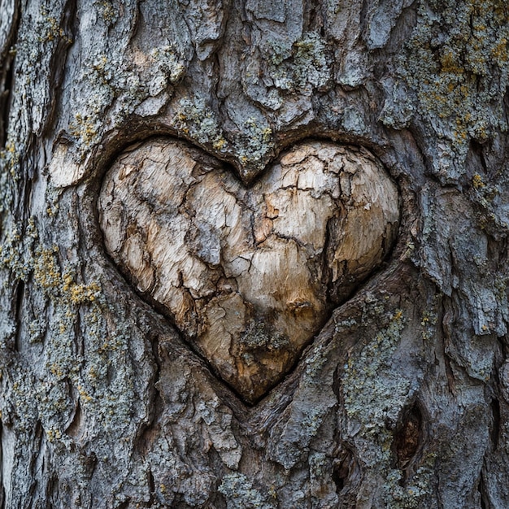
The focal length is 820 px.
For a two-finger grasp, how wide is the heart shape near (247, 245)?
0.150m
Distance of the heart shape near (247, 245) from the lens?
0.432m
